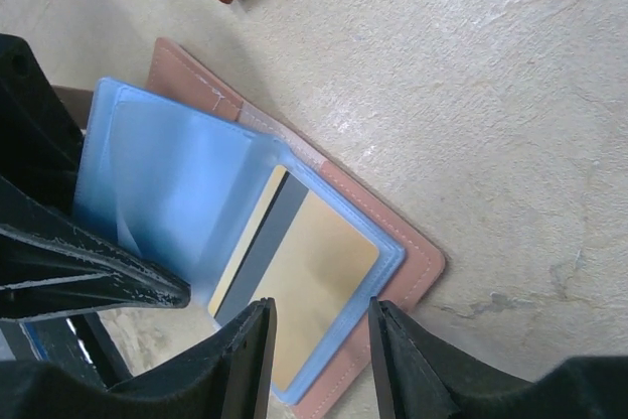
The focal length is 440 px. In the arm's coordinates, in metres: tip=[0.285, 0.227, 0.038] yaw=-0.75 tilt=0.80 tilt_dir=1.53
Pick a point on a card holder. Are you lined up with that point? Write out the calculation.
Card holder: at (176, 167)
Where the gripper would land, going straight down: (357, 298)
Offset right in the picture: about -0.068 m
Offset up in the picture: about 0.049 m
Picture right, in the arm's axes = (cos(yaw), sin(yaw)) = (cos(-0.75), sin(-0.75)) = (0.732, -0.682)
Picture up, in the arm's axes = (-sin(yaw), cos(yaw)) = (0.682, 0.732)
Move = offset right * picture right + offset up * picture up = -0.068 * (0.732, -0.682) + 0.049 * (0.682, 0.732) = (-0.016, 0.082) m
Goal = tip + move = (0.285, 0.227) + (-0.016, 0.082) = (0.269, 0.309) m
Distance to move = sqrt((-0.016)^2 + 0.082^2) = 0.084 m
Lined up (within 0.02 m)? 0.084 >= 0.02, so no
